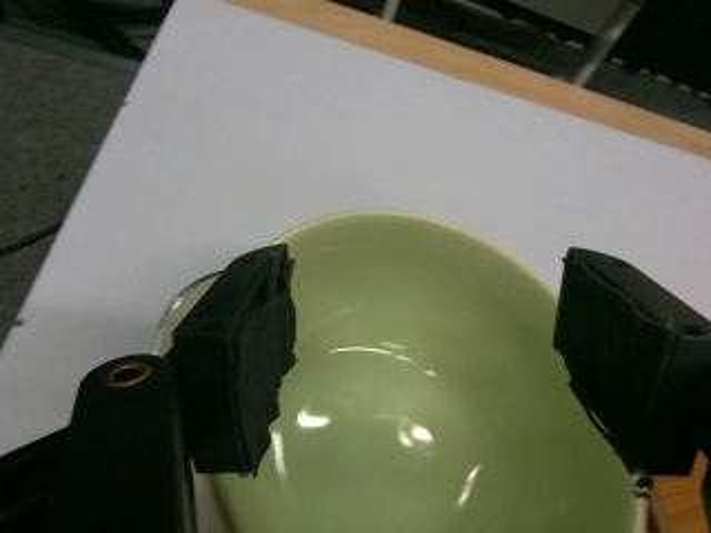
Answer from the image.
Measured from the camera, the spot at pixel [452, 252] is 165 millimetres away.
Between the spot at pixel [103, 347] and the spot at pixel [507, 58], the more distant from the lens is the spot at pixel [507, 58].
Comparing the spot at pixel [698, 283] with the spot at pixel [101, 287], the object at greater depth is the spot at pixel [698, 283].
